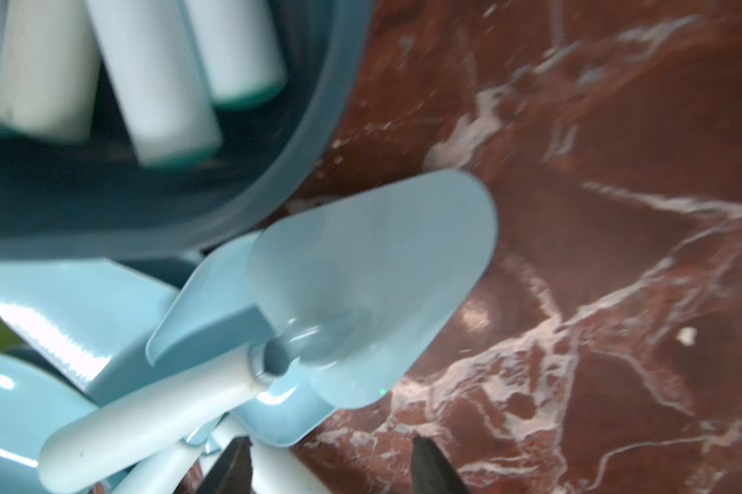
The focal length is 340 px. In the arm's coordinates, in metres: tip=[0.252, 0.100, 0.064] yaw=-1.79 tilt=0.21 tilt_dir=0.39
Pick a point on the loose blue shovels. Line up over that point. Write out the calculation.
Loose blue shovels: pixel (359, 288)
Where the gripper would land: (343, 381)
Gap right in the picture ≈ 0.005 m
Gap up in the picture ≈ 0.034 m
Picture right, in the arm's axes = (cos(yaw), sin(yaw)) = (cos(-1.79), sin(-1.79)) = (-0.217, -0.976)
Picture up, in the arm's axes = (-sin(yaw), cos(yaw)) = (0.976, -0.217)
Move = gap right × picture right + gap up × picture up = 0.005 × (-0.217, -0.976) + 0.034 × (0.976, -0.217) = (0.032, -0.012) m
Target = tip + move = (0.252, 0.100) + (0.032, -0.012) = (0.284, 0.088) m
Distance to move = √(0.032² + (-0.012)²) = 0.034 m
Lined up before the move (within 0.02 m)? 0.034 ≥ 0.02, so no
